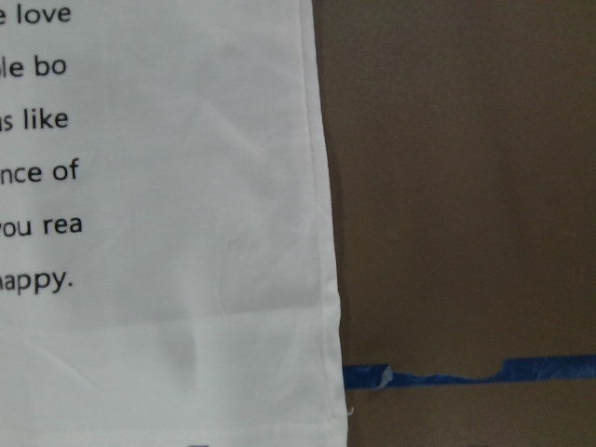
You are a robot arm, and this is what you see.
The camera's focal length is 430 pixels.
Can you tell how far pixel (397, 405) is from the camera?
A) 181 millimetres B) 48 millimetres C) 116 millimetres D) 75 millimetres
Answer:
A
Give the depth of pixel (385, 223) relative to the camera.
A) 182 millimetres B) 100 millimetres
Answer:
A
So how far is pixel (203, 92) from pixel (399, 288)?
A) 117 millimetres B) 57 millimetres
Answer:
A
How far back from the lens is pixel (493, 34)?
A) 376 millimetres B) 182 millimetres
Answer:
B
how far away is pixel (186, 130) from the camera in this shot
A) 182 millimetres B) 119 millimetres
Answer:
A
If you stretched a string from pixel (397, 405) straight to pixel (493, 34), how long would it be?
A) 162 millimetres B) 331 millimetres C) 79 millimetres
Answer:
A
